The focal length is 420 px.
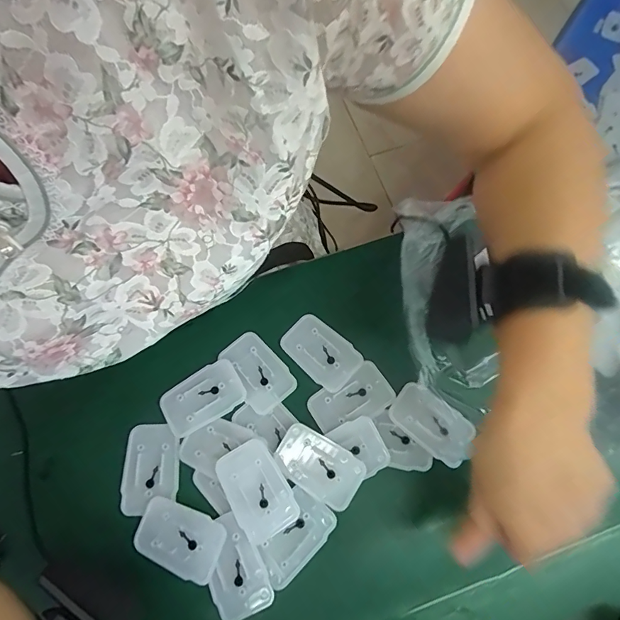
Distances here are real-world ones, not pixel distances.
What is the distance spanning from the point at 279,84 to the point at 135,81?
5.8 cm

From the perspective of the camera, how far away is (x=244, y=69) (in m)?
0.17

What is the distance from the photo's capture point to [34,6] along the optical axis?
0.14 m

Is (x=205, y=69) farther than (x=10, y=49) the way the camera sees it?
Yes

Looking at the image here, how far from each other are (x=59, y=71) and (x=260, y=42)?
3.01 inches

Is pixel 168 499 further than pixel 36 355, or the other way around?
pixel 168 499

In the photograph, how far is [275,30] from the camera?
0.547 ft

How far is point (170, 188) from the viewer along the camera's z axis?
0.21m

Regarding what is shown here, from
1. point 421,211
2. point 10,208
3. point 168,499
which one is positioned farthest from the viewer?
point 421,211

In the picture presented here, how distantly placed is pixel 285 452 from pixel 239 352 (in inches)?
3.73

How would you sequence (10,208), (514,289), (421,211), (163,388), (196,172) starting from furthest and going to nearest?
(163,388), (421,211), (514,289), (196,172), (10,208)

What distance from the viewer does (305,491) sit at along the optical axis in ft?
1.09

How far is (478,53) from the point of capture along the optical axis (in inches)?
9.07

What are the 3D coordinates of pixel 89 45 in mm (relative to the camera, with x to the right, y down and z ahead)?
(-80, -95, 150)

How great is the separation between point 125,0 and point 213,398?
27.9 cm

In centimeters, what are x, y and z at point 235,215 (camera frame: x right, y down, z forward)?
(-3.9, -5.0, 21.8)

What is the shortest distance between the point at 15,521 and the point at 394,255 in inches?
15.07

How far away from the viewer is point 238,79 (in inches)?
6.91

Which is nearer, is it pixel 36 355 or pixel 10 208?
pixel 10 208

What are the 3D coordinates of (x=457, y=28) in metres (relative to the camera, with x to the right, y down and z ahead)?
(0.073, -0.138, 0.204)

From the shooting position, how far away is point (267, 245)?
0.24 metres

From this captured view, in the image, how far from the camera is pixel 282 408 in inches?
14.13

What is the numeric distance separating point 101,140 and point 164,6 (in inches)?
2.24
